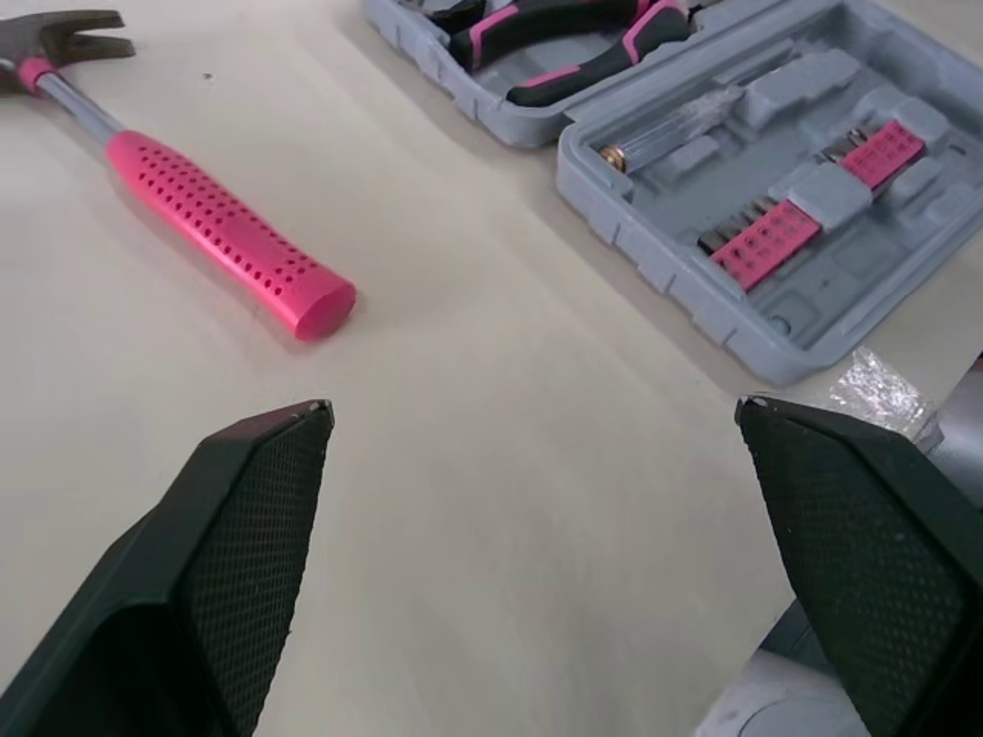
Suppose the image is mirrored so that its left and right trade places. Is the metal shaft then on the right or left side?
right
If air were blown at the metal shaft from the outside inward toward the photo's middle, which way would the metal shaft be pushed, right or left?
right
